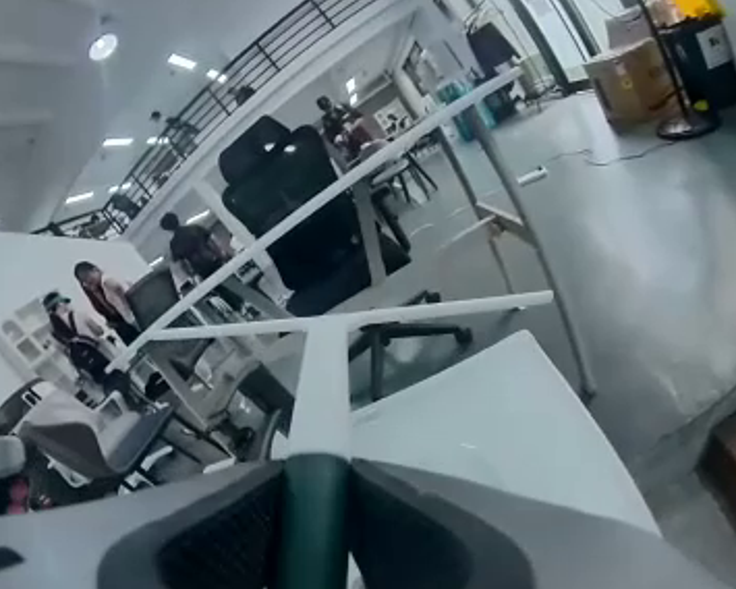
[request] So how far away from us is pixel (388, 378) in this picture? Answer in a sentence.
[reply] The z-distance from the camera to pixel (388, 378) is 1.20 m.
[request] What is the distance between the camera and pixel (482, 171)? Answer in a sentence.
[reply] Pixel (482, 171) is at a depth of 2.81 m.
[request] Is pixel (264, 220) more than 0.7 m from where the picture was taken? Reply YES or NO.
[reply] YES
